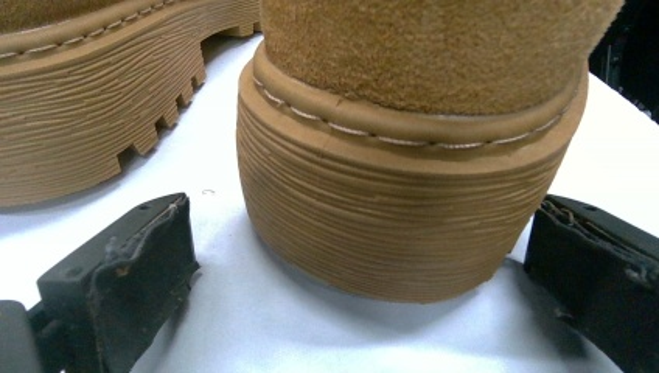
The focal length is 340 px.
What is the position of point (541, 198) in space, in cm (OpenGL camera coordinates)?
(4.3, -0.2, -6.7)

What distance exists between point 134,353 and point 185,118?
0.109 meters

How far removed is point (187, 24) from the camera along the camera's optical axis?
0.143 meters

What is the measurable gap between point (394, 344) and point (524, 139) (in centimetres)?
5.5

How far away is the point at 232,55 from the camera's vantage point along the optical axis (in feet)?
0.630

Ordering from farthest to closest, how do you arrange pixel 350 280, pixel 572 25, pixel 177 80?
pixel 177 80 > pixel 350 280 > pixel 572 25

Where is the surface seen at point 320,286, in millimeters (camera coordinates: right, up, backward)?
(-2, -28, -93)

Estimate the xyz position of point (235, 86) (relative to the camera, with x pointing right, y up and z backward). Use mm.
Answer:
(-46, 50, -168)

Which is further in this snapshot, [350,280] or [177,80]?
[177,80]

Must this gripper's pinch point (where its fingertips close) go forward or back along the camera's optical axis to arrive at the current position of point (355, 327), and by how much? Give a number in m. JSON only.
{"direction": "back", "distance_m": 0.027}

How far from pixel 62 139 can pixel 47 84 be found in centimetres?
1.6

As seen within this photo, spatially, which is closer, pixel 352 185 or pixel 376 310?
pixel 352 185

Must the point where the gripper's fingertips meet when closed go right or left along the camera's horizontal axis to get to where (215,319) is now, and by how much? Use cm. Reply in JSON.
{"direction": "left", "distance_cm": 3.8}

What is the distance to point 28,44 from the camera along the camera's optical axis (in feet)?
0.293

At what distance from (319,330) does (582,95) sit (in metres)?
0.083

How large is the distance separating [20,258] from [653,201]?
0.203 meters

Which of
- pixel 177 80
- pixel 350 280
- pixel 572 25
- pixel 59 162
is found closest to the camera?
pixel 572 25

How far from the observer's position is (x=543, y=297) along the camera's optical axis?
9.0 centimetres

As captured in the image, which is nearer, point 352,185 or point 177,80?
point 352,185

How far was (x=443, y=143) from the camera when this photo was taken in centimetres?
5.9

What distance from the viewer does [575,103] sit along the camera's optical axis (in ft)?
0.242

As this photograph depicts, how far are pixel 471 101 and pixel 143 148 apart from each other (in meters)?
0.114

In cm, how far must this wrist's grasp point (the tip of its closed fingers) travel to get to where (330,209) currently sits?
4.5

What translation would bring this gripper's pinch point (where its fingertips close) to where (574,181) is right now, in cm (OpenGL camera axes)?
(8.1, 0.8, -1.1)

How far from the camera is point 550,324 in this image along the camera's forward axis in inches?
3.35

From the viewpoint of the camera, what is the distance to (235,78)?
0.570 feet

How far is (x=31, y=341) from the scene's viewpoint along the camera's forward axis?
47mm
